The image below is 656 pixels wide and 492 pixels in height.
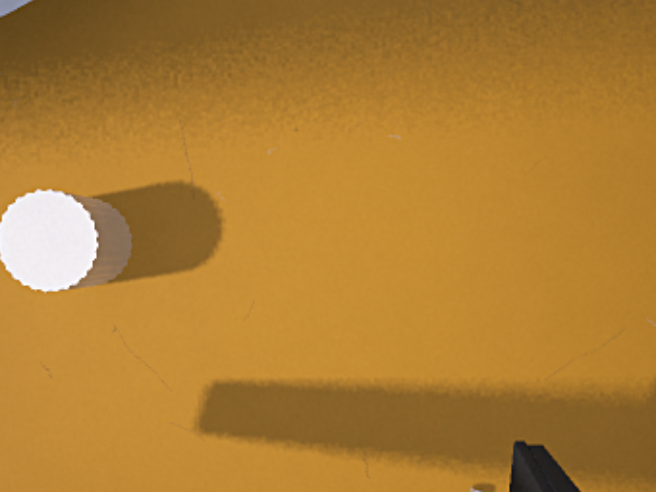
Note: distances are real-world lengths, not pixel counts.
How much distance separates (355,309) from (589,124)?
72 mm

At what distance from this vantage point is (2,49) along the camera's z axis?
127 millimetres

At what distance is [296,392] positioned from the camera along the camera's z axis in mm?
123

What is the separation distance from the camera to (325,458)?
12.3 cm

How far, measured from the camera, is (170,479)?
0.125m

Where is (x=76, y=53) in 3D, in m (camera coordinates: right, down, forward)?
(-0.060, -0.046, 0.126)

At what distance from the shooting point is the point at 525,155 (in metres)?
0.122

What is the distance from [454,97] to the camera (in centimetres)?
12.2

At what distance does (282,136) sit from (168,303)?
0.164 ft

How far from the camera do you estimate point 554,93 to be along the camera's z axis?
0.121 meters

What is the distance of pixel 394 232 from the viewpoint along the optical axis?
0.123 m

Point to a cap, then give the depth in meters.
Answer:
(62,242), 0.109 meters

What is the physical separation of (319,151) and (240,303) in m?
0.042

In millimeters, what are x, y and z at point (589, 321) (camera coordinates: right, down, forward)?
(64, 19, 121)
